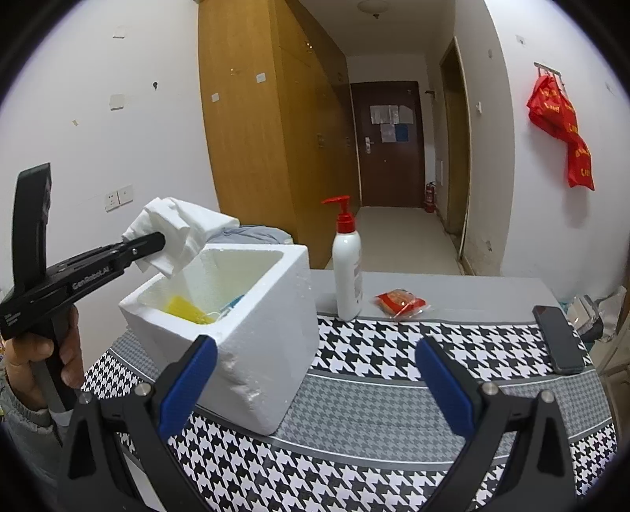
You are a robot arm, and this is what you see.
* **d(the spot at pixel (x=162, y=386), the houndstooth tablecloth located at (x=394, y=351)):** 320 millimetres
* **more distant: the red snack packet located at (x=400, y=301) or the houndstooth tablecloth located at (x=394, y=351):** the red snack packet
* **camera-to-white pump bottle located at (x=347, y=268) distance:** 354 millimetres
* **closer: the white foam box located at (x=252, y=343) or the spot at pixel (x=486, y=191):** the white foam box located at (x=252, y=343)
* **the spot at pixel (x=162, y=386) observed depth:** 66 millimetres
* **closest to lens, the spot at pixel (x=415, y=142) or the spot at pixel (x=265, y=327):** the spot at pixel (x=265, y=327)
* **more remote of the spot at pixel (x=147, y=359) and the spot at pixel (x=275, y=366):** the spot at pixel (x=147, y=359)
